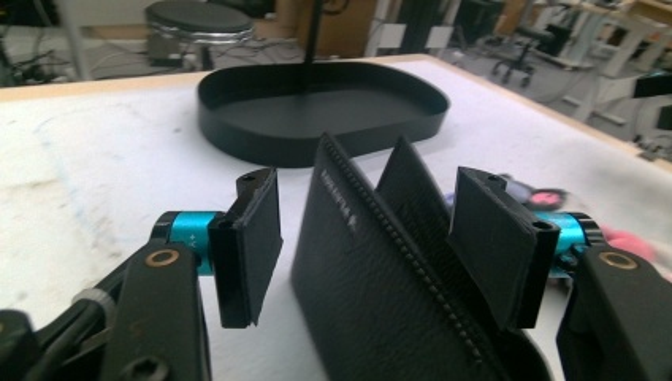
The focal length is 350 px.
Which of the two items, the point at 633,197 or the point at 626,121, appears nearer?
the point at 633,197

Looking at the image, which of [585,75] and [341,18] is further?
[585,75]

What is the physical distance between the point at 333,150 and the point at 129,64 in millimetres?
2138

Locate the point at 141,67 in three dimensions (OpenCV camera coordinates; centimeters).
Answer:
(-104.1, -65.9, 183.0)

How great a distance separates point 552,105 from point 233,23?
2653 mm

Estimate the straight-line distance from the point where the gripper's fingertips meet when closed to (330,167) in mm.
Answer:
26

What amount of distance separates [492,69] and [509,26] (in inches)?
32.87

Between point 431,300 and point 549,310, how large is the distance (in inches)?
7.55

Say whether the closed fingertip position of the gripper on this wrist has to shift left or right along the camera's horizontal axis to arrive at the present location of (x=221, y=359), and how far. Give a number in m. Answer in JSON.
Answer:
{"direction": "left", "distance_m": 0.064}

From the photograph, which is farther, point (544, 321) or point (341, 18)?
point (341, 18)

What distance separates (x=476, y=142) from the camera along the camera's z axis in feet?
1.343

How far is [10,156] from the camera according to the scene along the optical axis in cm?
23.8

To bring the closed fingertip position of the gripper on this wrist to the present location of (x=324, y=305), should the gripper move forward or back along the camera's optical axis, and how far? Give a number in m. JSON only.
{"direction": "forward", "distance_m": 0.046}

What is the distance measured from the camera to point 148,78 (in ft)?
1.223

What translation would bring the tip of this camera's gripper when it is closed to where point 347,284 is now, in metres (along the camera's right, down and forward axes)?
(-0.005, 0.027, 0.013)

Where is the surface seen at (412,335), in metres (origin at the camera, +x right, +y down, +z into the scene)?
(0.020, 0.037, 0.088)

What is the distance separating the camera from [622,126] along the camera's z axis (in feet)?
8.543

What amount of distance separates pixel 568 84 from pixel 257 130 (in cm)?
400.3

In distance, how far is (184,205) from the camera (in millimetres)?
234

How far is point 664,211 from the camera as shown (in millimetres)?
365

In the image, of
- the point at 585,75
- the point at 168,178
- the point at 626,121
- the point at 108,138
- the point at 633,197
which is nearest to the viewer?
the point at 168,178

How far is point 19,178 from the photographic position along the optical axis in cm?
22.5

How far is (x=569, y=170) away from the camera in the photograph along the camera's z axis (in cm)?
39.9

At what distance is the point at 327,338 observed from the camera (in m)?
0.160

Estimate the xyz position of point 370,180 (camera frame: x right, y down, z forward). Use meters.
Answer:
(0.030, -0.009, 0.302)

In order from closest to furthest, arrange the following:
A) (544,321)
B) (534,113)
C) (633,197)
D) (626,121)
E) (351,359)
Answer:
(351,359), (544,321), (633,197), (534,113), (626,121)

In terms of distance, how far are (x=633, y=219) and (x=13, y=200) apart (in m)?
0.510
